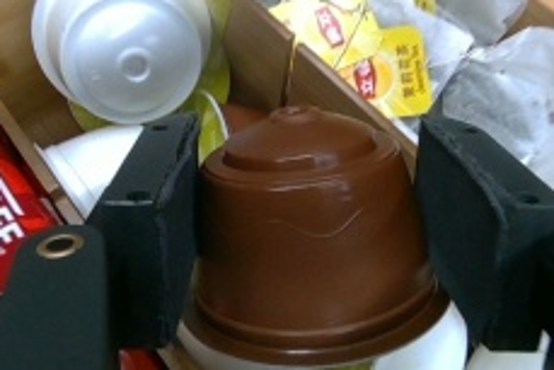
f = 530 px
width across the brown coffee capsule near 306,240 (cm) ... 3.7
